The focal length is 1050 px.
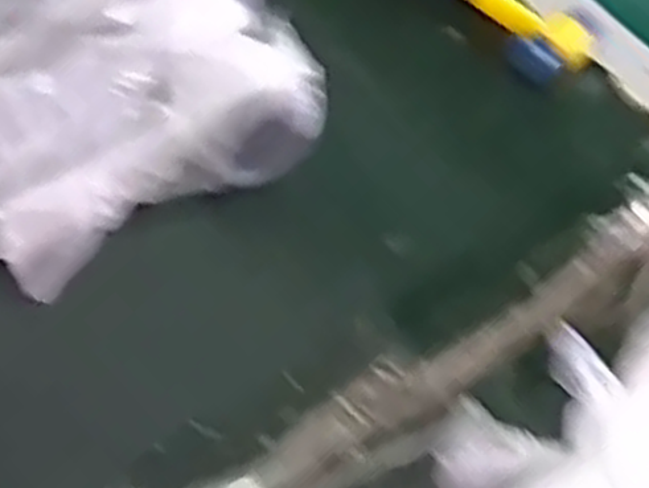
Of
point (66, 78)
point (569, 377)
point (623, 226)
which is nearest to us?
point (569, 377)

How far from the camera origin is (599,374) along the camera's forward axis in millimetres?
431

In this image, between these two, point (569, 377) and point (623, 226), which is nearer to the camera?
point (569, 377)

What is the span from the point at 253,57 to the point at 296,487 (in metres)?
0.20

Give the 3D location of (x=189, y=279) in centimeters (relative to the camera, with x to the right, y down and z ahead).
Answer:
(-7.6, 2.0, 59.2)

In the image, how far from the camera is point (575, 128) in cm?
57.2

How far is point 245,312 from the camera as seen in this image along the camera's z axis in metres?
0.60

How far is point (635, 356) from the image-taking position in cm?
44.2

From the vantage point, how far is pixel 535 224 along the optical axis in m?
0.55

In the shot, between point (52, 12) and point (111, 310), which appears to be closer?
point (52, 12)

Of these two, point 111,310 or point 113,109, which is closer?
point 113,109

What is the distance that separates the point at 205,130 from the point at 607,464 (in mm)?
231

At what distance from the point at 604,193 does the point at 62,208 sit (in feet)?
0.92

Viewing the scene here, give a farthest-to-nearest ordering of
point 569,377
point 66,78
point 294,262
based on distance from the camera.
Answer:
point 294,262, point 66,78, point 569,377

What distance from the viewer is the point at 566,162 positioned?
56.5 cm

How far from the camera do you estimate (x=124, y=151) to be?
19.42 inches

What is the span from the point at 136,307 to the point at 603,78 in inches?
11.54

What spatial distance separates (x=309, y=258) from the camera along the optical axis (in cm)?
59.3

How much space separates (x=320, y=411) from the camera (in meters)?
0.47

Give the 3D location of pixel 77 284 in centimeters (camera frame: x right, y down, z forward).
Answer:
(-13.8, 2.3, 57.9)

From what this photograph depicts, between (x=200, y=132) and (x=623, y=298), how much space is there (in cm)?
21.6

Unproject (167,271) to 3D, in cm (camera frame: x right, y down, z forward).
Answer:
(-8.9, 1.6, 59.0)

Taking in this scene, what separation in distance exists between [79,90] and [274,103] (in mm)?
93
